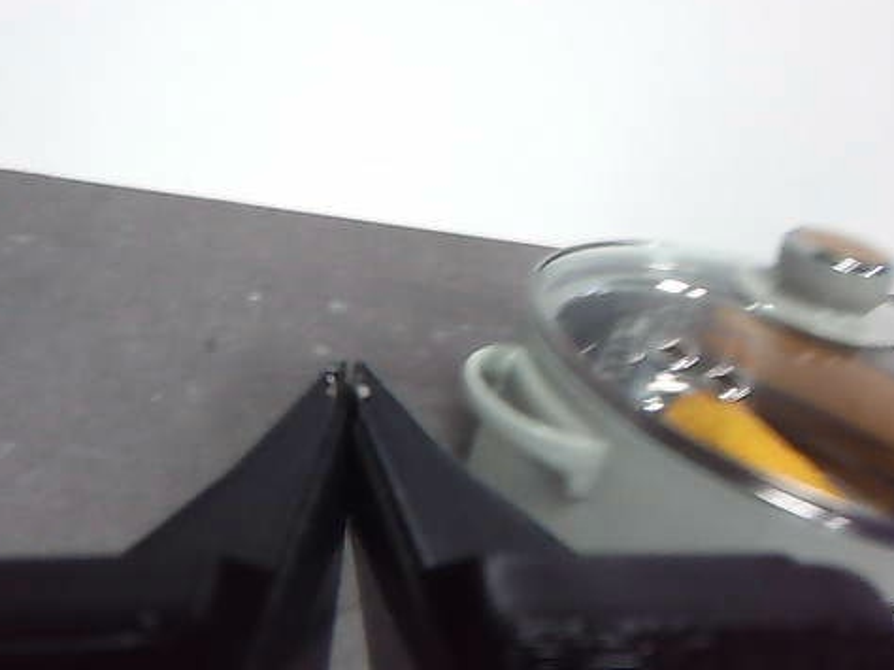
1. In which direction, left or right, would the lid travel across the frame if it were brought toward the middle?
Left.
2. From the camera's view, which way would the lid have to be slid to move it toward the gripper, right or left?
Left.
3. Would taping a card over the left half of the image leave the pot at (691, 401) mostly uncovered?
Yes.
